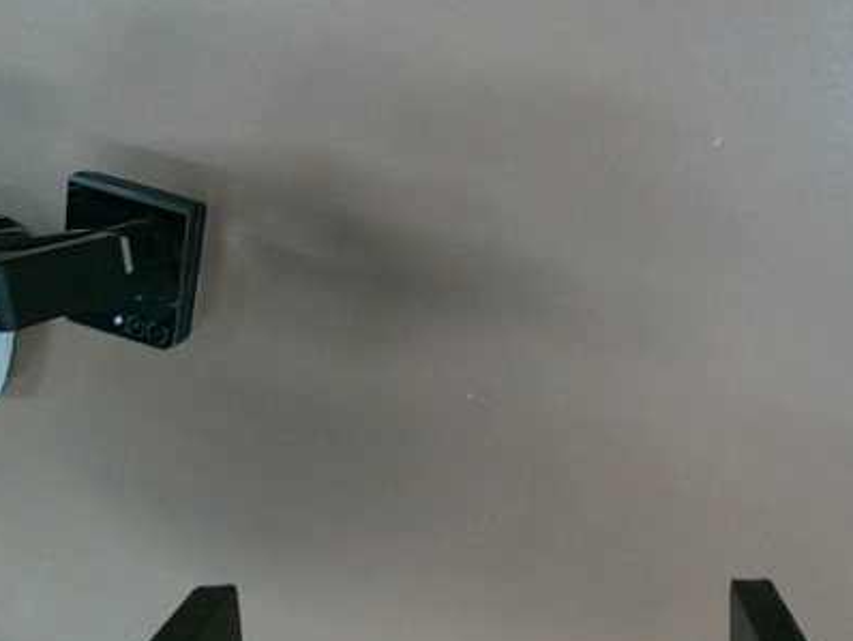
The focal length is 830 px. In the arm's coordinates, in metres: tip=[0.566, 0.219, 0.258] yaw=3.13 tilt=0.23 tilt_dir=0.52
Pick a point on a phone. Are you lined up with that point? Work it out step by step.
Phone: at (142, 258)
Where the gripper would land: (617, 296)
Offset right in the picture ≈ -0.247 m
Offset up in the picture ≈ 0.017 m
Picture right, in the arm's axes = (cos(yaw), sin(yaw)) = (cos(3.13), sin(3.13)) = (-1.000, 0.012)
Picture up, in the arm's axes = (-sin(yaw), cos(yaw)) = (-0.012, -1.000)
Move = offset right · picture right + offset up · picture up = -0.247 · (-1.000, 0.012) + 0.017 · (-0.012, -1.000) = (0.247, -0.020) m
Target = tip + move = (0.566, 0.219) + (0.247, -0.020) = (0.813, 0.199) m
Length of the move = √(0.247² + (-0.020)²) = 0.248 m
Lined up (within 0.02 m)? 0.248 ≥ 0.02, so no
